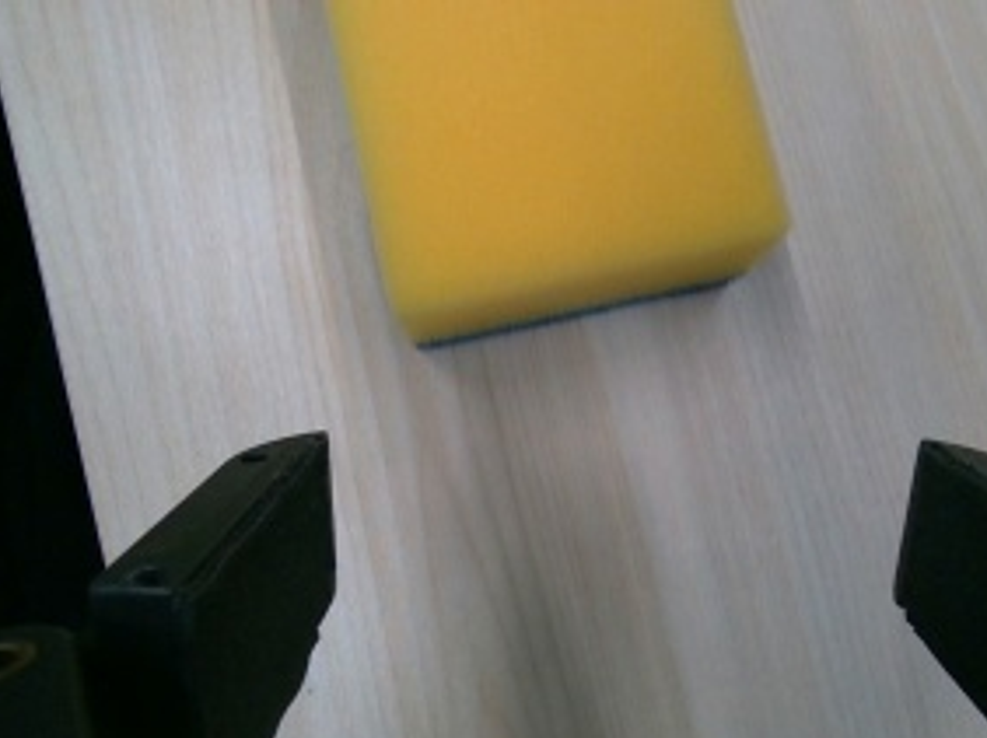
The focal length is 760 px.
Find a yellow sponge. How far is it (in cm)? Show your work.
Location: (572, 176)
Edge pixels: (366, 174), (753, 97)
Apparent size = √((753 − 366)² + (174 − 97)²) = 395 px
True size ≈ 6.7 cm
Depth = focal length × true size / apparent size = 760 × 6.7 / 395 = 12.9 cm
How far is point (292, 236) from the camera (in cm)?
15.9
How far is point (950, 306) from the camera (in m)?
0.16
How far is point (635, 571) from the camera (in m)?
0.16
